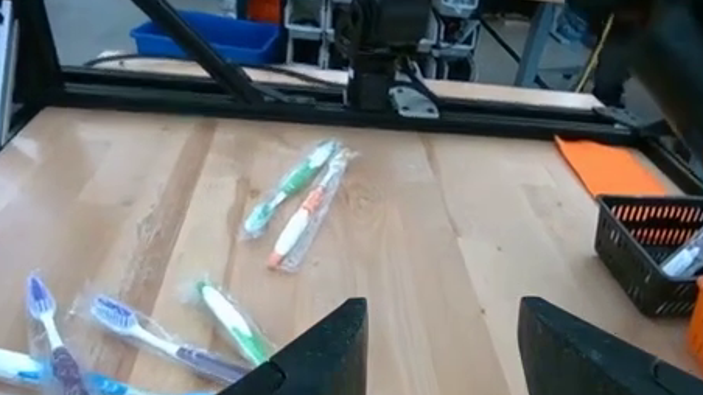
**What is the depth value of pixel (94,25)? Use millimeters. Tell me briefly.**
The camera is 3118 mm from pixel (94,25).

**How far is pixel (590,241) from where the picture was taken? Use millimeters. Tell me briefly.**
Approximately 455 mm.

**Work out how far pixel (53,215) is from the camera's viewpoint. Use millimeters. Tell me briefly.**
About 423 mm.

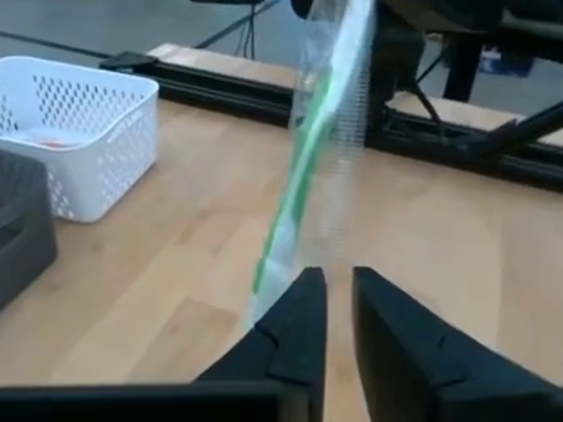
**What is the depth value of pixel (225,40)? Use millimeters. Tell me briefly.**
The camera is 3184 mm from pixel (225,40).

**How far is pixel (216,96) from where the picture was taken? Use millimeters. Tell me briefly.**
Approximately 619 mm.

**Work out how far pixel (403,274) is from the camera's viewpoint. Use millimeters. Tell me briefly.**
About 402 mm.

